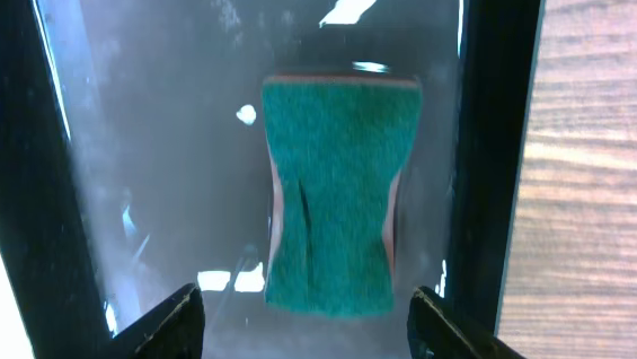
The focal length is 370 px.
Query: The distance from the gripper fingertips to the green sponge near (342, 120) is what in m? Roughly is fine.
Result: 0.06 m.
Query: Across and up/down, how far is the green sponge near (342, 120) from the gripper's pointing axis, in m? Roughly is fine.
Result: 0.01 m to the right, 0.04 m up.
